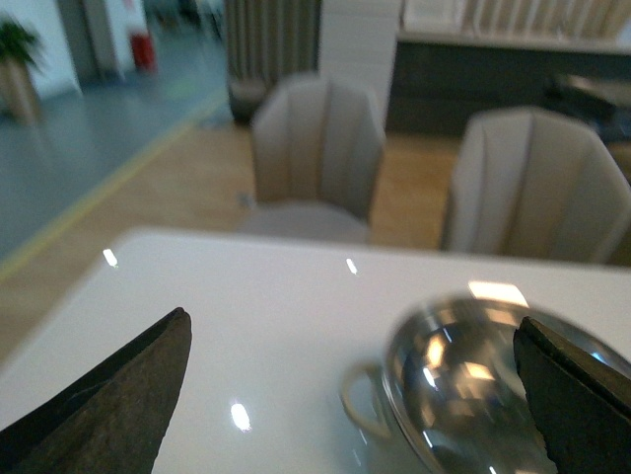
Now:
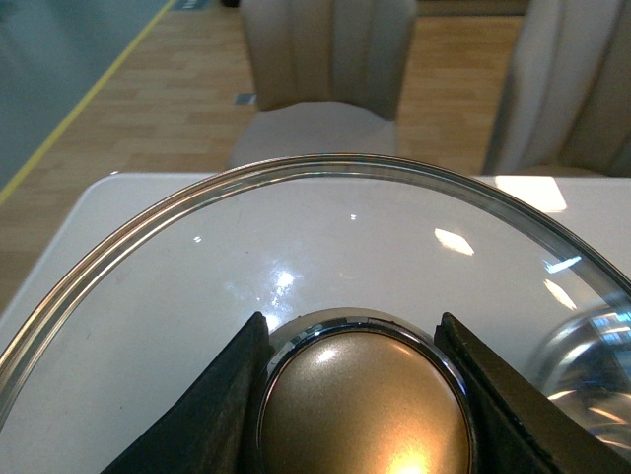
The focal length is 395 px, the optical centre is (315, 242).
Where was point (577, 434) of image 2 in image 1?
on the gripper
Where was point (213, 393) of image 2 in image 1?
on the gripper
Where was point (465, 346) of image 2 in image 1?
on the gripper
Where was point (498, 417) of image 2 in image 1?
on the gripper
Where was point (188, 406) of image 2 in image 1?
on the gripper
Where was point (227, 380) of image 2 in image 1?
on the gripper
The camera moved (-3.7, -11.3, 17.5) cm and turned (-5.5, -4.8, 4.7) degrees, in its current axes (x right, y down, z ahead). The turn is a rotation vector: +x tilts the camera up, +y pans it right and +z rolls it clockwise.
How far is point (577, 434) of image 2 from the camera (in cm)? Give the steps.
Same point in image 1: it moves with the camera, so can't triangulate
Estimated depth ≈ 6.3 cm
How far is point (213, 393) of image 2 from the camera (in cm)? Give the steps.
Same point in image 1: it moves with the camera, so can't triangulate
Estimated depth ≈ 6.9 cm
